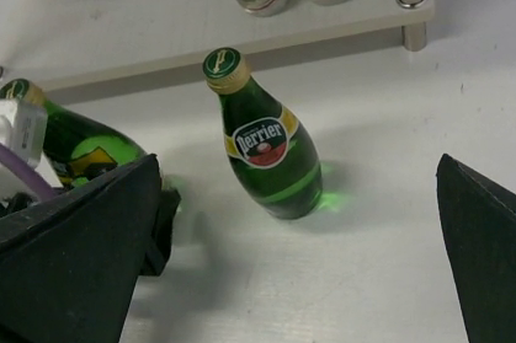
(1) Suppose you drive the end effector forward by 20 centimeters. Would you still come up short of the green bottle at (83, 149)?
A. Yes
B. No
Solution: B
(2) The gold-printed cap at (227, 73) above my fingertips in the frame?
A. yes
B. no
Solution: A
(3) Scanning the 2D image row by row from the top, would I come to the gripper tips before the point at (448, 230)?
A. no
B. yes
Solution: B
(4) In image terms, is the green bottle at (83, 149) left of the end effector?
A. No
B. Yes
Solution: B
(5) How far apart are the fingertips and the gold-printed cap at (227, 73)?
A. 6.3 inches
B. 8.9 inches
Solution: A
